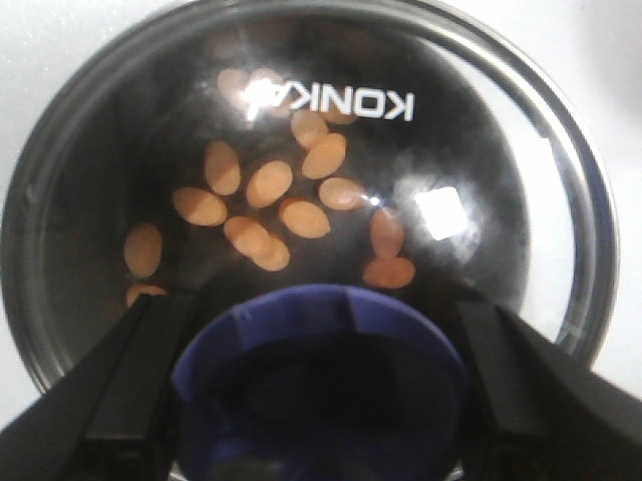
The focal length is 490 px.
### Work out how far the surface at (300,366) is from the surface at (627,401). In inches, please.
1.8

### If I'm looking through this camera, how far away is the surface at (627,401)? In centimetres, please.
6.3

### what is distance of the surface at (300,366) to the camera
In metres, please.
0.079

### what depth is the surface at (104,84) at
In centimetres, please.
15.6

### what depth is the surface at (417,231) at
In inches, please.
6.8

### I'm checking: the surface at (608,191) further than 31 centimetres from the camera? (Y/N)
N.

